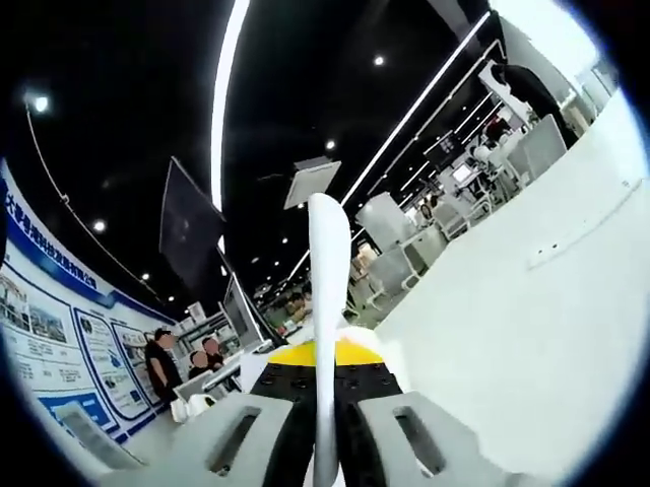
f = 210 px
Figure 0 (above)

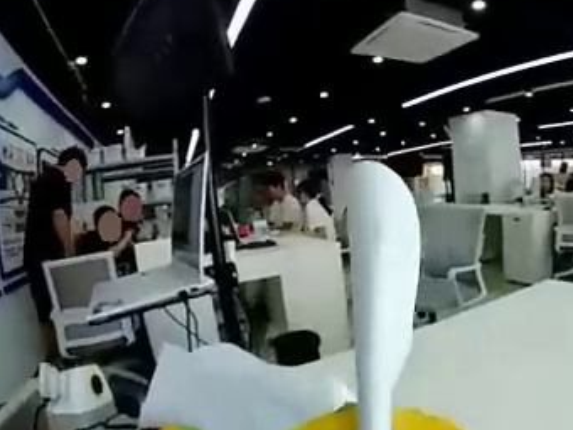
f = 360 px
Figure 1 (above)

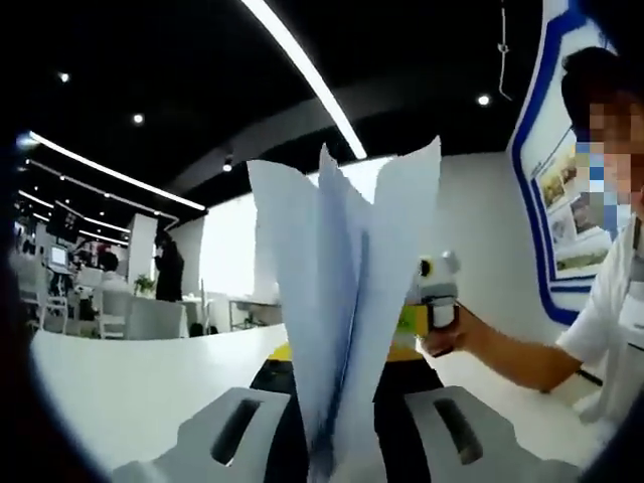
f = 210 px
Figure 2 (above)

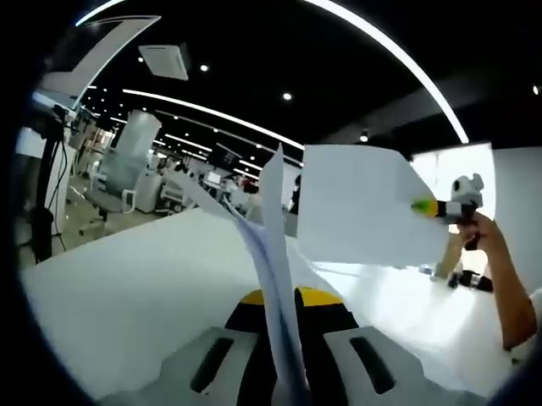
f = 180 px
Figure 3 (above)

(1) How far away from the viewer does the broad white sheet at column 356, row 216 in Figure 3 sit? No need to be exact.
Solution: 28 centimetres
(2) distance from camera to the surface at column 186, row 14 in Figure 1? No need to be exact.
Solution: 61 centimetres
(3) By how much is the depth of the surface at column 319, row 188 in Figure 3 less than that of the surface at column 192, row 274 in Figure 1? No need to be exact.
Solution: 39 centimetres
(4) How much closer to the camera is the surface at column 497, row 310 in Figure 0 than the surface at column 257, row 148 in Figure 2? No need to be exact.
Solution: 234 centimetres
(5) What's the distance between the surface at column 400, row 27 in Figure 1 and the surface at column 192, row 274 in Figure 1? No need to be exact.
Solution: 291 centimetres
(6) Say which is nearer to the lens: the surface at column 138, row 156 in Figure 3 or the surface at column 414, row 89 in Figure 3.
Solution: the surface at column 414, row 89 in Figure 3
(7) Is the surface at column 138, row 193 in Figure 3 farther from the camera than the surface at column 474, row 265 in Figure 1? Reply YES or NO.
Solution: YES
